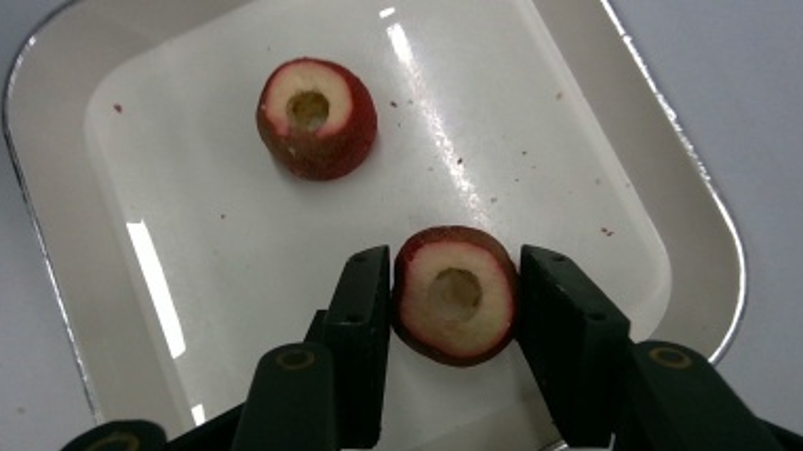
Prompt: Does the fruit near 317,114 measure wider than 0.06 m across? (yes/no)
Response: no

